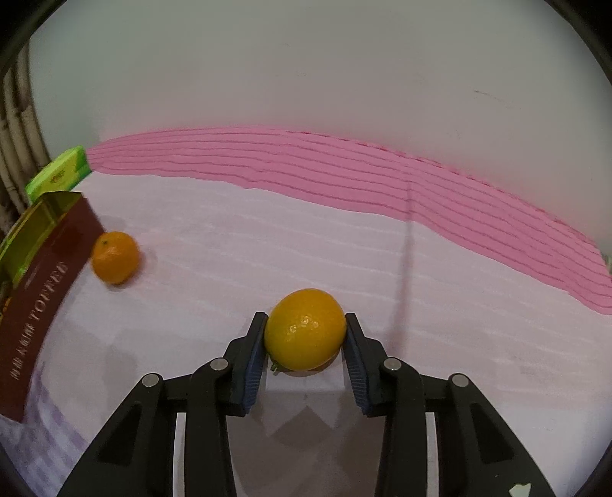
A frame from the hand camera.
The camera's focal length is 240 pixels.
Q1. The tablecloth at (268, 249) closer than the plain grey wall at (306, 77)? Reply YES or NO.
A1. YES

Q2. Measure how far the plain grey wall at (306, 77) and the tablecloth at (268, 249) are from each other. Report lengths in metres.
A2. 0.234

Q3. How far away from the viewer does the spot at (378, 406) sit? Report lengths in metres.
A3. 0.063

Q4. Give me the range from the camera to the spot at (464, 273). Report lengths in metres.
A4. 0.151

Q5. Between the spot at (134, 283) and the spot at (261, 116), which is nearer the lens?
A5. spot at (134, 283)

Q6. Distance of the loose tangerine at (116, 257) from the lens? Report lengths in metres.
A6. 0.122

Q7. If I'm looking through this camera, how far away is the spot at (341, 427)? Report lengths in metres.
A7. 0.091

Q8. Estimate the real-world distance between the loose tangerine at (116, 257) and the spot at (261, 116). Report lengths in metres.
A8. 0.270

